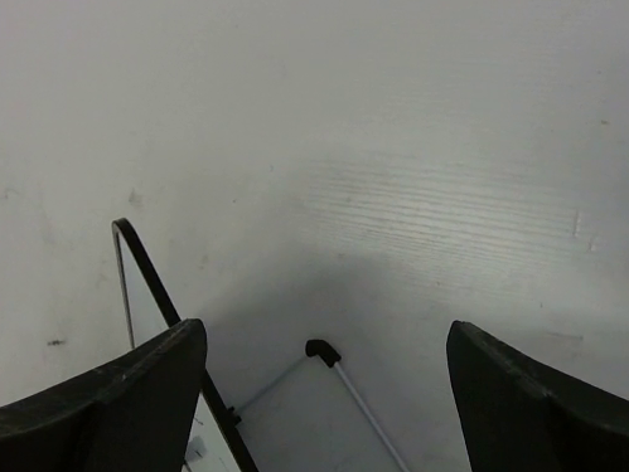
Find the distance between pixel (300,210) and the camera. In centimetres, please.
~34.8 cm
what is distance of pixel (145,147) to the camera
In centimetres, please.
~42.7 cm
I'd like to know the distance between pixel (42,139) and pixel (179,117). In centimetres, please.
~18.4 cm
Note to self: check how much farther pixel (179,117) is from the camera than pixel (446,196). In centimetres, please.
~11.1 cm
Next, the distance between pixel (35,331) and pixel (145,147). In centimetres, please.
~22.6 cm
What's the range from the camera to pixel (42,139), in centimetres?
~49.9 cm
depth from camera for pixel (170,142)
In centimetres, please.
~41.3 cm
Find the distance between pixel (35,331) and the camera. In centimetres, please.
~49.2 cm
